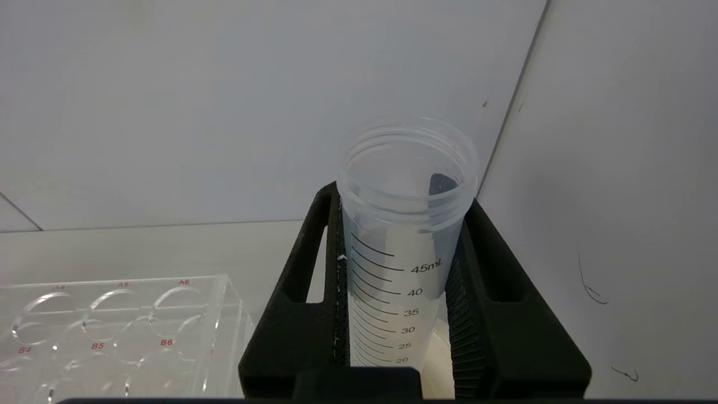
<question>Tell me how far into the scene the empty graduated test tube at (404, 235) sits, measured from the camera. (Unit: millimeters) Digits only.</question>
<answer>94</answer>
<question>Depth-wise, the point at (33, 183) or the point at (187, 380): which comes first?</question>
<answer>point at (187, 380)</answer>
<question>Give me the depth of the point at (273, 283). (Unit: millimeters) Digits only.</question>
<answer>300</answer>
<question>What is the depth value of the point at (190, 348)? (Unit: millimeters) Digits only.</question>
<answer>200</answer>
<question>Is the camera more than 80 mm away from the point at (680, 215)? Yes or no?</question>
<answer>yes</answer>
<question>what depth is the point at (350, 238) at
(Unit: millimeters) Digits only.</question>
<answer>104</answer>
<question>Between the point at (679, 258) and the empty graduated test tube at (404, 235), what's the distance? (Unit: millimeters) Digits only.</question>
<answer>120</answer>
<question>From the camera, how far is the point at (679, 258)? (Unit: millimeters) Digits only.</question>
<answer>139</answer>
